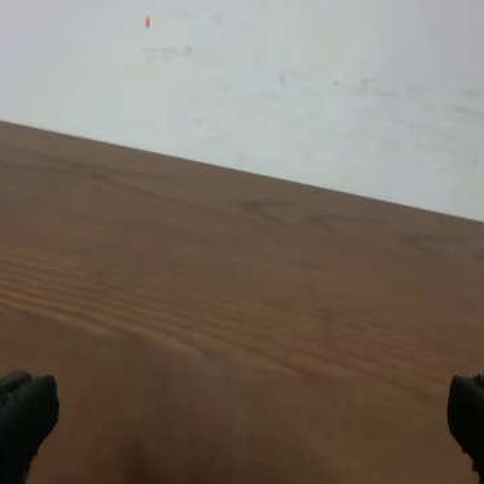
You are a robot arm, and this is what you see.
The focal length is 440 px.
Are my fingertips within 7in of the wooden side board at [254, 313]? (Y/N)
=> N
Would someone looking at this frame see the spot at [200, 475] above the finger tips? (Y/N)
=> N
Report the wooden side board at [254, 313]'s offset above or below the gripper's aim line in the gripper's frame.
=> down 6.0in
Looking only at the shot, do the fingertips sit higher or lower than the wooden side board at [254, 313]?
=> lower
